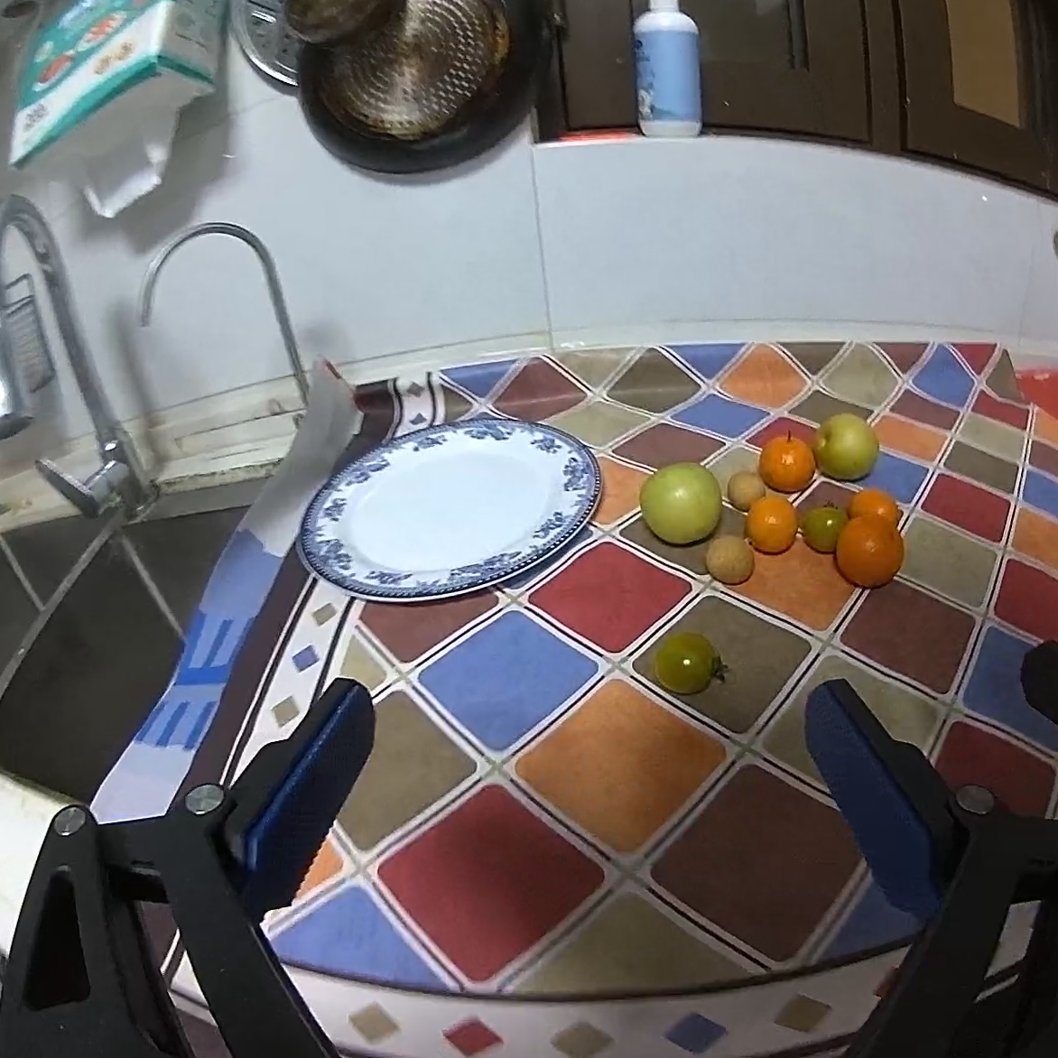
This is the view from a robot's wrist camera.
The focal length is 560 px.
> Hey, how wide's the lone green tomato @ (689, 662)?
1.2 inches.
> Work out which of the lone green tomato @ (689, 662) and the soap bottle @ (666, 61) is closer to the camera.
The lone green tomato.
> which one is more distant the colourful diamond-pattern mat @ (624, 765) or the blue-rimmed white plate @ (452, 508)
The blue-rimmed white plate.
